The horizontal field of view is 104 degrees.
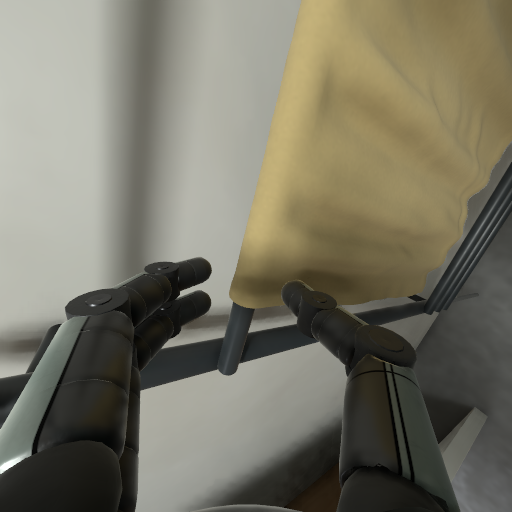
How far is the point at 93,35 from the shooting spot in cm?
13.9

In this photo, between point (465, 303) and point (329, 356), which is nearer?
point (329, 356)

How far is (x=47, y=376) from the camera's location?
0.136 ft

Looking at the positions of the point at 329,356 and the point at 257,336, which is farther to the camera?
the point at 329,356

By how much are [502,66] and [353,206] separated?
224mm

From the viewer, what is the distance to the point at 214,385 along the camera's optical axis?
35.6 cm

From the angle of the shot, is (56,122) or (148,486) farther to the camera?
(148,486)

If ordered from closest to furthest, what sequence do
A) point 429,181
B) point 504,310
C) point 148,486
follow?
point 429,181
point 148,486
point 504,310

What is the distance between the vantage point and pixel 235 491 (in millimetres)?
610

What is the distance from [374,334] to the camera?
7.8 centimetres

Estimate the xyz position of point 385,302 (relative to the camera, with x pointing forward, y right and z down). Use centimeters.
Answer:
(58.7, 38.6, 13.9)

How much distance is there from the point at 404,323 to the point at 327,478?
115.0 cm

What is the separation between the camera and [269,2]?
17.8 cm

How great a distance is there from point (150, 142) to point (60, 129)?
0.06 metres

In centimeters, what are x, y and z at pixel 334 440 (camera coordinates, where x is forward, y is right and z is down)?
(97.3, 38.8, 91.2)

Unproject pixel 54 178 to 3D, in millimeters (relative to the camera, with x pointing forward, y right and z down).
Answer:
(157, -161, -62)

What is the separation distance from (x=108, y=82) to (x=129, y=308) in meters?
0.18

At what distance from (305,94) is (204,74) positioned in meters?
0.11

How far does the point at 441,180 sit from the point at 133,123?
0.35 metres

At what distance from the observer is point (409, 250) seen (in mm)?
286

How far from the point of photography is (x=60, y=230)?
6.74 inches

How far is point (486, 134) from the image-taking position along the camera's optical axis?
0.27 metres

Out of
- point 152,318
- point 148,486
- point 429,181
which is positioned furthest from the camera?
point 148,486
